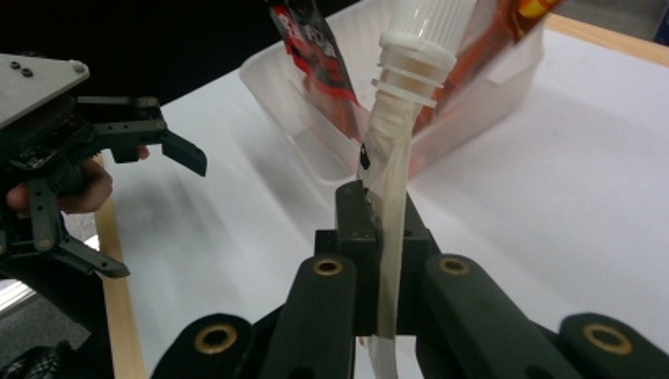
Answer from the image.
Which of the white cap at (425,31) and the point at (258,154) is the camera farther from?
point at (258,154)
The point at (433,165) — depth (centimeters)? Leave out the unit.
30.7
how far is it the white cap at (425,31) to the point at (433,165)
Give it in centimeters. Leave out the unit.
23.9
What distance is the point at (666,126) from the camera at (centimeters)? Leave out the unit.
27.9
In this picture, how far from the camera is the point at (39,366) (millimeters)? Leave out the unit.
359
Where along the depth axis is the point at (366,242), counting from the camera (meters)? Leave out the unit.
0.079
